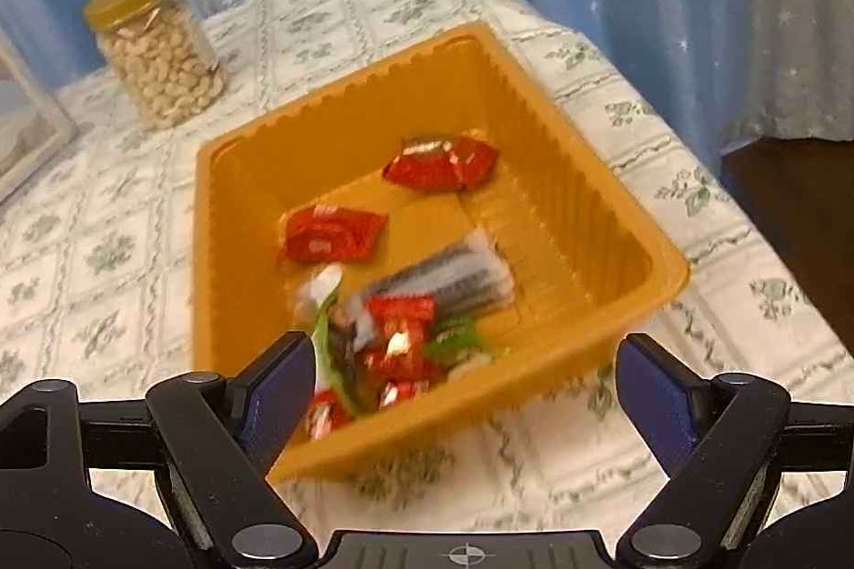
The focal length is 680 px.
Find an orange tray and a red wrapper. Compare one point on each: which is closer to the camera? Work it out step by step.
Orange tray: pixel (591, 261), depth ≈ 32.5 cm
Red wrapper: pixel (434, 166), depth ≈ 41.5 cm
Comparison: 32.5 < 41.5
Closer: orange tray
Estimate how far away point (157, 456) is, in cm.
8.1
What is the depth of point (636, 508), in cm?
24.8
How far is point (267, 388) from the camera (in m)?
0.11
